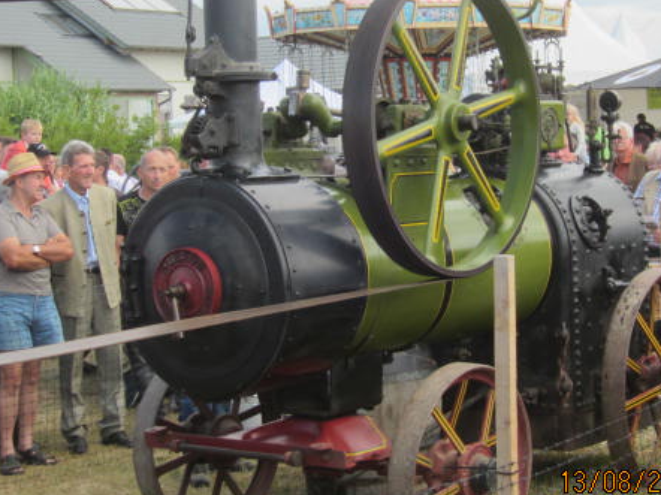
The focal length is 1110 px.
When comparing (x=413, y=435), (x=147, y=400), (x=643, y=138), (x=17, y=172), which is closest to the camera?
(x=413, y=435)

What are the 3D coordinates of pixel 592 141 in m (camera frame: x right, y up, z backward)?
(1.37, 0.56, -5.75)

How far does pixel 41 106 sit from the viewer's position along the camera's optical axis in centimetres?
2366

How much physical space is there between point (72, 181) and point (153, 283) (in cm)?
269

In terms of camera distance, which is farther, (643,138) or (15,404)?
(643,138)

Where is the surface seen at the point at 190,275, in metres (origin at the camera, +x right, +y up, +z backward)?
(-0.50, -0.10, -4.03)

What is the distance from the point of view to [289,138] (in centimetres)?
466

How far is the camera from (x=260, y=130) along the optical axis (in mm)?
4277

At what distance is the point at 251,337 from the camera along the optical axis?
399 cm

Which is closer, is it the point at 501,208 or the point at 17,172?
the point at 501,208

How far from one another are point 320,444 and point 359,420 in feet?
0.84

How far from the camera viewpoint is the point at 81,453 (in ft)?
21.3

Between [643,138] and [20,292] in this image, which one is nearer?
[20,292]

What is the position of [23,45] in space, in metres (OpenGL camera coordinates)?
(-8.86, 5.83, -32.37)

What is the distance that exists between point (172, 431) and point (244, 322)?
0.84 m

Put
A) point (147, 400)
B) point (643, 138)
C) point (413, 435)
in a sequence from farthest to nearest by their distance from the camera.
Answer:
point (643, 138), point (147, 400), point (413, 435)

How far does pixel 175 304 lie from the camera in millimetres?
3965

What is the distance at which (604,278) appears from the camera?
5333 millimetres

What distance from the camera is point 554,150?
17.9ft

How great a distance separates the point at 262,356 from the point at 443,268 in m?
0.72

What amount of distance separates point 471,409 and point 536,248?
30.9 inches

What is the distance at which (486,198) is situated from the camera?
173 inches

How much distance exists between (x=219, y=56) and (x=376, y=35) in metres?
0.80
